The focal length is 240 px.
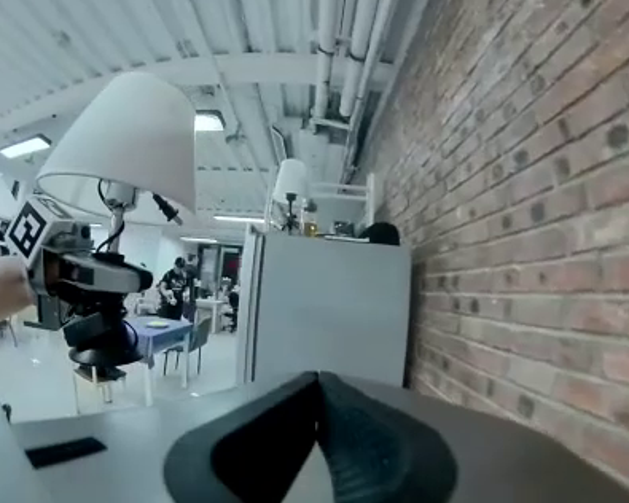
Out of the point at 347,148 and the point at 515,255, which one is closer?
the point at 515,255

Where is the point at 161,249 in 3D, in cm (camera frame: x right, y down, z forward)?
(-285.4, -5.2, 407.2)

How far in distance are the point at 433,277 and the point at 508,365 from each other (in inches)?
15.30

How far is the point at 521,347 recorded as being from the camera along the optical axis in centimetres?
35.0

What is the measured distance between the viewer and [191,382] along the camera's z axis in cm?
247.7

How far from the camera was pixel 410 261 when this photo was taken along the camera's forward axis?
2.525ft

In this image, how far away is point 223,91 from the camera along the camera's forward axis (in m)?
1.50

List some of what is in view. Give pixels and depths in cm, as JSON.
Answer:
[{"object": "lamp shade", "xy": [129, 142], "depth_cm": 19.7}]

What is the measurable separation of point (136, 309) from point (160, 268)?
2.13 metres

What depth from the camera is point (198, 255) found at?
4269 millimetres

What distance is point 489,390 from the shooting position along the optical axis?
1.333 feet

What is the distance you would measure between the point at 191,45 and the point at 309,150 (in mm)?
1286

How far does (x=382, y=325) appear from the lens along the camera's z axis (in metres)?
0.74

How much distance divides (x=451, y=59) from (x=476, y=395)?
97.9 cm

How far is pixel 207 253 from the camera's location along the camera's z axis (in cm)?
426.8

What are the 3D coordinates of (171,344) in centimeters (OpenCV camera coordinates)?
(-142.3, 92.0, 209.8)

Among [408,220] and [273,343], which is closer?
[273,343]

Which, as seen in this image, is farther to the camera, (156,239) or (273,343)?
(156,239)
